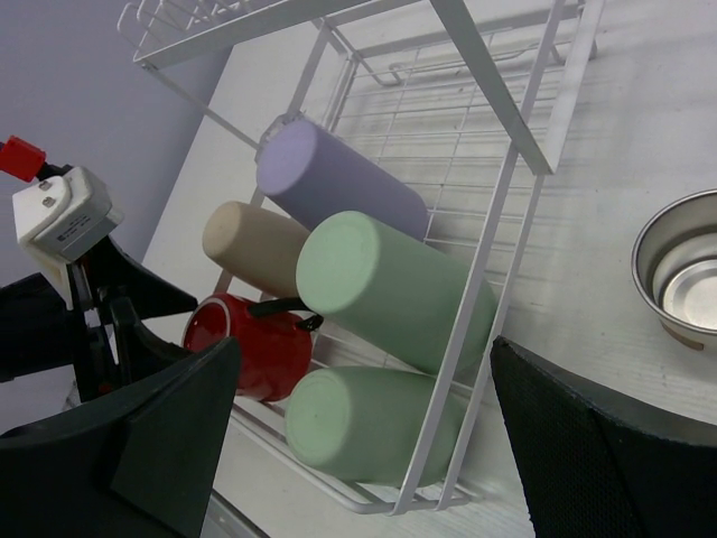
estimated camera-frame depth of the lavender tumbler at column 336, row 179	30.0 cm.
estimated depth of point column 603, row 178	34.2 cm.
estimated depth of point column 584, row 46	32.2 cm.
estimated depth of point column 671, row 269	27.5 cm.
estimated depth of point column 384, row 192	33.7 cm.
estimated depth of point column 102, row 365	26.0 cm.
